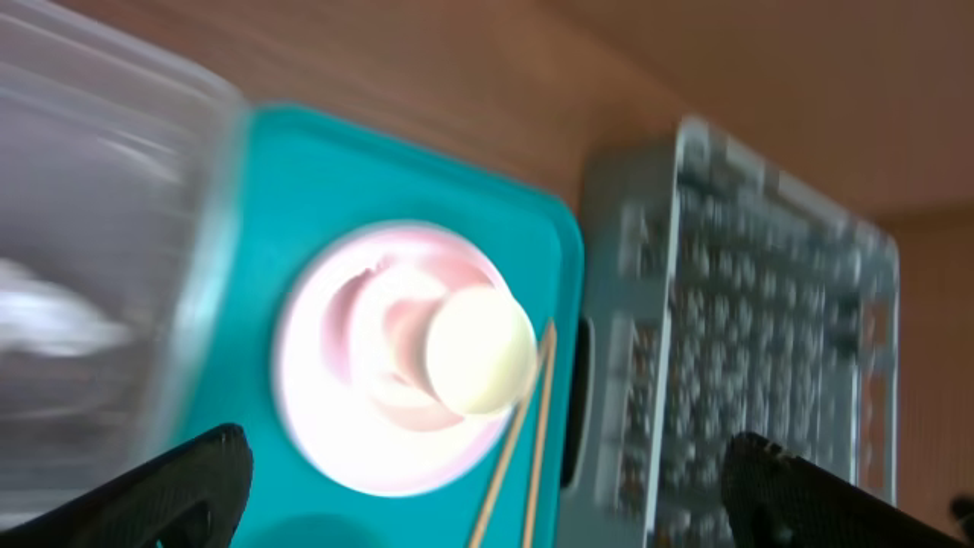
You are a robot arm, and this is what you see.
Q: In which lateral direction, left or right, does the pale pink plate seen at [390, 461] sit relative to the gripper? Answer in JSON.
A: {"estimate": "left"}
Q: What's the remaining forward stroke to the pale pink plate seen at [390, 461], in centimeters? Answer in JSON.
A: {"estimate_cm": 18.0}
